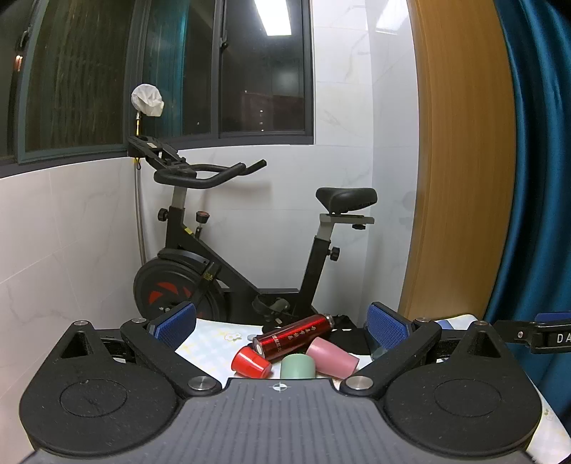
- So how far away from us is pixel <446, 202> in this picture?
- 55.1 cm.
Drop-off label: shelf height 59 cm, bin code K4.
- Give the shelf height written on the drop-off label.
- 59 cm
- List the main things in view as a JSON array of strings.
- ["exercise bike", "windows", "curtain", "wooden panel", "red bottle", "cups", "table", "gripper"]
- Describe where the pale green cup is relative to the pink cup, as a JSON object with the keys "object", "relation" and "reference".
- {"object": "pale green cup", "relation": "next to", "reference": "pink cup"}
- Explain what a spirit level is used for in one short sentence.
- A spirit level is used to check whether a surface is perfectly horizontal or vertical.
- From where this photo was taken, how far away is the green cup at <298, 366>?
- 44.6 cm.
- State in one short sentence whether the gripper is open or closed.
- The gripper is open.
